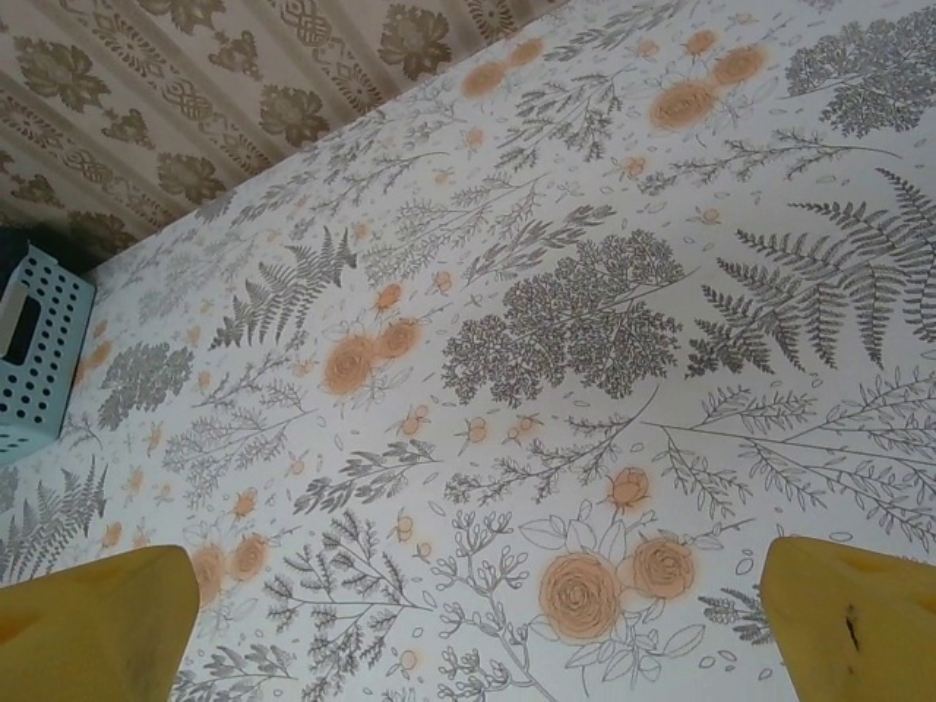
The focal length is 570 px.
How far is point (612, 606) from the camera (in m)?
0.260
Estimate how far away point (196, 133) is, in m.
0.562
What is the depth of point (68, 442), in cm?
52.8
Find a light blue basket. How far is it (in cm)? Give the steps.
Position in the image: (47, 300)
Edge pixels: (5, 463), (55, 261)
Apparent span = sqrt((55 - 5)**2 + (463 - 261)**2) = 208 px
Physical span ~ 20.9 cm
Distance = focal length * physical span / apparent span = 570 * 20.9 / 208 = 57.3 cm
